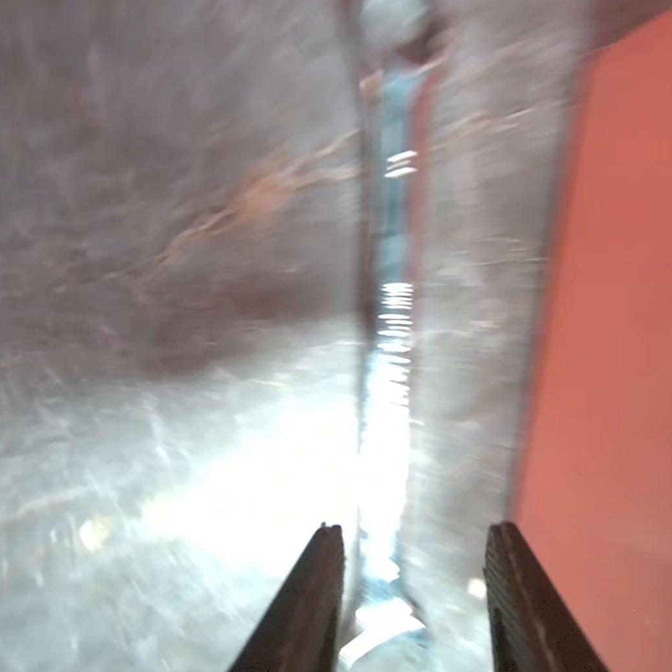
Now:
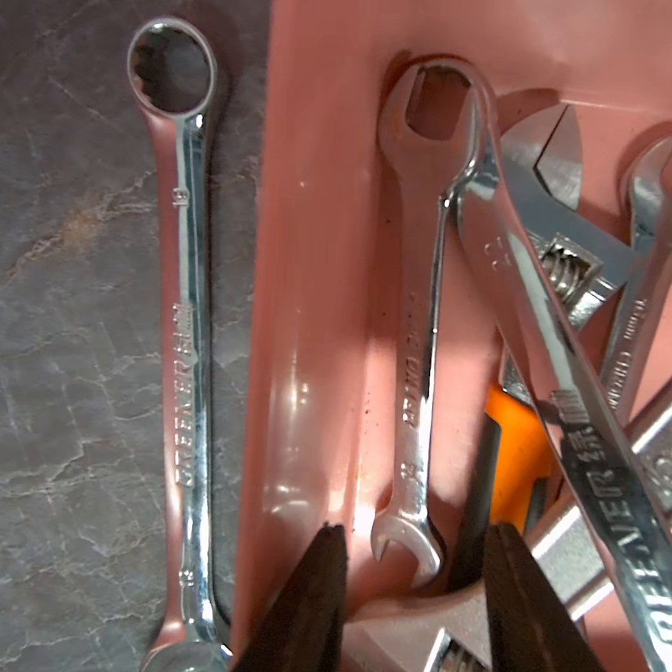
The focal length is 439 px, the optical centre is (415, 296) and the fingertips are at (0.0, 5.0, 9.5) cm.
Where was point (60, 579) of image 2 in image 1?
[219, 620]
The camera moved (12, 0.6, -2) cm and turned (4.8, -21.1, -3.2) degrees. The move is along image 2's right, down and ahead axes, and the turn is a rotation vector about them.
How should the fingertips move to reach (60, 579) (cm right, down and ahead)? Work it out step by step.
Match in image 1: (219, 620)
Lens distortion: small
Without the rotation = (219, 620) rotated by (-4.8, 21.1, 3.2) degrees = (368, 638)
Parallax in x = 368 - 60 = 308 px
Pixels from centre = 368 - 415 = -47 px
Depth = (focal length * move right - pixels from centre * move ahead) / parallax = (439 * 12 - (-47) * (-2)) / 308 = (5268 - 94) / 308 = 5174 / 308 = 16.8 cm
Right of the camera ~ -13.7 cm
Down from the camera ~ 10.2 cm
From the fingertips = (right, down, depth) - fingertips = (-13.7, 10.2, 16.8) - (0.0, 5.0, 9.5) = (-13.7, 5.2, 7.3) cm
If I closed now, would that point be between the fingertips? no
